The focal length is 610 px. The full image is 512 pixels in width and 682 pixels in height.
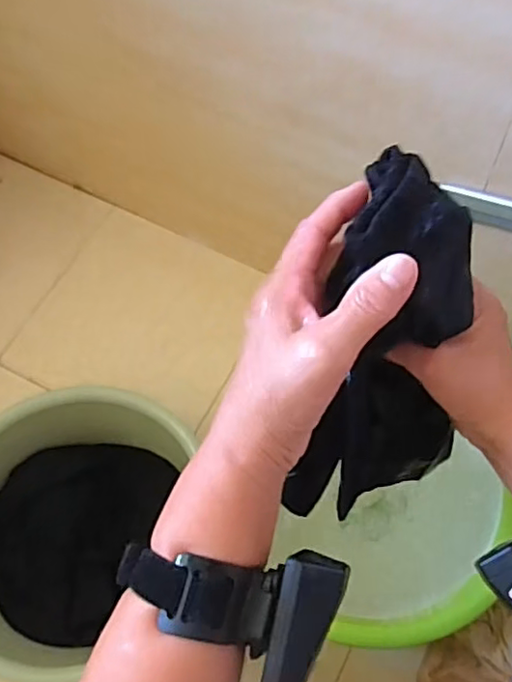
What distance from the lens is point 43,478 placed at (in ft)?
2.434

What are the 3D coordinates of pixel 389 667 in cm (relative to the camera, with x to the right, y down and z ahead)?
(15.5, 37.4, 65.7)

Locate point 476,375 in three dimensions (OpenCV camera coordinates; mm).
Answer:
(130, 22, 344)

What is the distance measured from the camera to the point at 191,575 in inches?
10.96

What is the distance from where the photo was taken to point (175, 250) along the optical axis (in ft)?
3.045

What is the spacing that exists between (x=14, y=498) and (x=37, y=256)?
378 mm

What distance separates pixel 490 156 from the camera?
1.749 ft

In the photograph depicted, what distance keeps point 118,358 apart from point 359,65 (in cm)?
51.5

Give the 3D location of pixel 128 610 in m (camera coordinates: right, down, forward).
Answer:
(-0.057, 0.128, 0.284)

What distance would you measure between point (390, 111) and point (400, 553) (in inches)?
18.30

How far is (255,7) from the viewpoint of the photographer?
0.542 meters

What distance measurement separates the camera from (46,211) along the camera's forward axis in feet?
3.227

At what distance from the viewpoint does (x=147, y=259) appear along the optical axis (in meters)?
0.930

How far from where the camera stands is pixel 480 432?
0.347m

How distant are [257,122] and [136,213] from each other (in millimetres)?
354

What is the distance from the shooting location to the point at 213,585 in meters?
0.276
